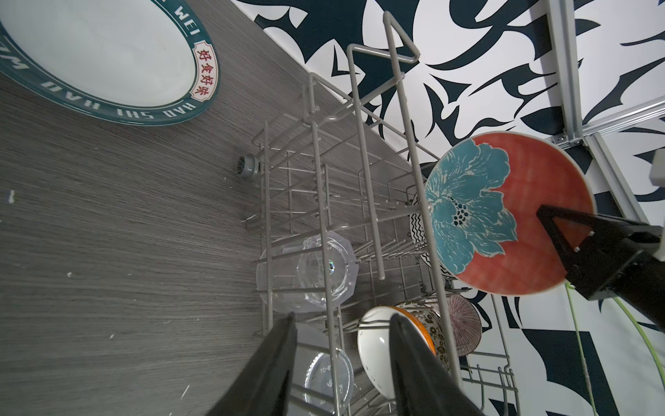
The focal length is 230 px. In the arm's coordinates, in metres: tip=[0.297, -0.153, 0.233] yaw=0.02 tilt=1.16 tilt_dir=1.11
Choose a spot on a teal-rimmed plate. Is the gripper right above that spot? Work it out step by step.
Teal-rimmed plate: at (108, 53)
Spot straight below the gripper: (177, 330)
Offset right in the image ≈ -0.134 m
Offset up in the image ≈ 0.239 m
Image right, in the arm's axes = (cos(yaw), sin(yaw)) = (cos(0.02), sin(0.02)) = (1.000, 0.020)
Image up, in the arm's axes = (-sin(yaw), cos(yaw)) = (-0.020, 1.000)
Move = offset right · image right + offset up · image up = -0.134 · (1.000, 0.020) + 0.239 · (-0.020, 1.000) = (-0.139, 0.236) m
New position = tip + move = (0.297, -0.153) + (-0.139, 0.236) = (0.158, 0.083) m
Distance to move = √((-0.139)² + 0.236²) = 0.274 m
Lined up (within 0.02 m)? 0.274 ≥ 0.02, so no
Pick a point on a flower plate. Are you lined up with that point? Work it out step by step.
Flower plate: at (503, 216)
Spot straight below the gripper: (177, 330)
Offset right in the image ≈ 0.312 m
Offset up in the image ≈ 0.138 m
Image right, in the arm's axes = (cos(yaw), sin(yaw)) = (cos(0.02), sin(0.02)) = (1.000, 0.020)
Image up, in the arm's axes = (-sin(yaw), cos(yaw)) = (-0.020, 1.000)
Move = offset right · image right + offset up · image up = 0.312 · (1.000, 0.020) + 0.138 · (-0.020, 1.000) = (0.309, 0.144) m
New position = tip + move = (0.297, -0.153) + (0.309, 0.144) = (0.606, -0.009) m
Distance to move = √(0.309² + 0.144²) = 0.341 m
Lined up (within 0.02 m)? 0.341 ≥ 0.02, so no
